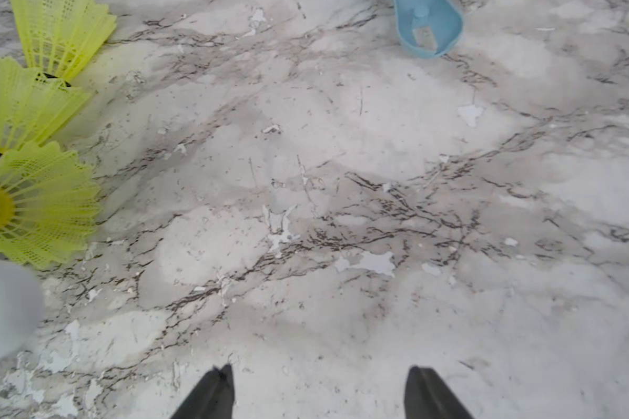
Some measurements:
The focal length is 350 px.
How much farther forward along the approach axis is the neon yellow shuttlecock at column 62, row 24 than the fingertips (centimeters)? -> 18.7 centimeters forward.
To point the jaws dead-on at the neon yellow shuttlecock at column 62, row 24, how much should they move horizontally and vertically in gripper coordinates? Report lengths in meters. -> The gripper should go 0.162 meters to the left and 0.076 meters up.
